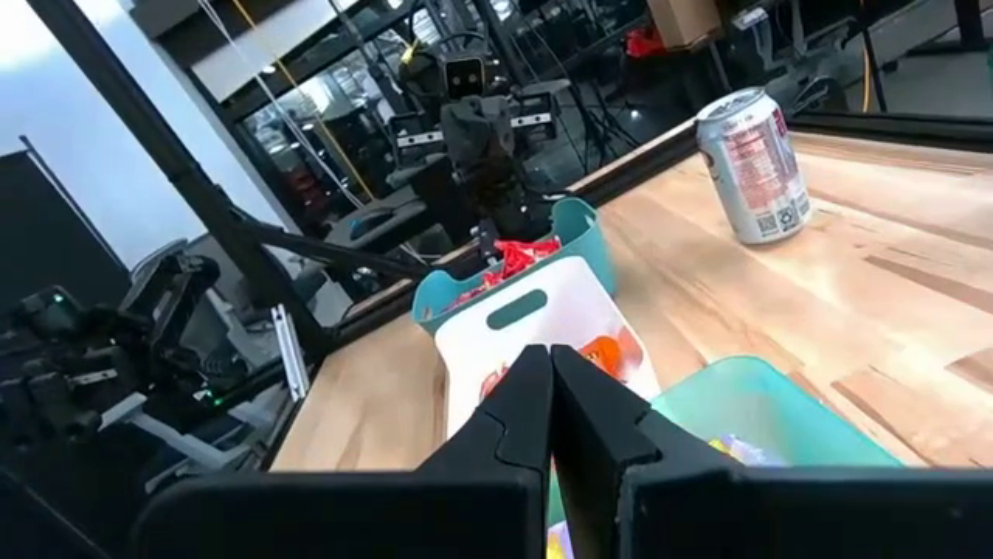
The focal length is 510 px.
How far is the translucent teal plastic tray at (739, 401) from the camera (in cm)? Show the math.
Actual size ≈ 3.5 cm
Opposite edges: (770, 454), (791, 382)
Size in the image = √((791 - 770)² + (454 - 382)²) = 75 px
Depth = focal length × actual size / size in the image = 510 × 3.5 / 75 = 23.8 cm
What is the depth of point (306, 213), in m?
3.733
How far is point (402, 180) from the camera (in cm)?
124.1
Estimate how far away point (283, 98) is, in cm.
369.5
